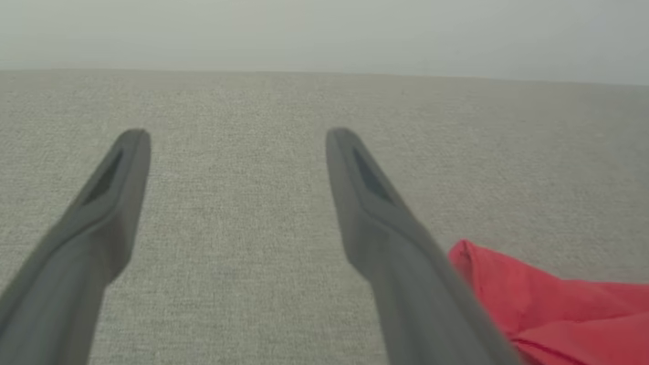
> Find the real distance, not the image one, between the point at 591,17 and the point at 205,109. A rough figure will do. Don't use digits.
sixty-one centimetres
> What distance separates the point at 64,41 from the camera? A rough figure will do. Don't use digits.
fifty-seven centimetres
> What's the length of the vector from the point at 613,9 to the point at 64,41? A rough figure will do. Don't use digits.
eighty centimetres
> In this picture, how far from the camera is the point at 205,109? A rough figure will do. Don't use digits.
thirty-eight centimetres
> How much farther from the camera is the point at 591,17 than the point at 63,39? A rough figure will do. Don't use digits.
twelve centimetres
> Is the point at 189,320 nearer to the point the photo was taken from than the point at 613,9?
yes
> Please verify whether the lens is less than 63 centimetres from the point at 269,112.
yes
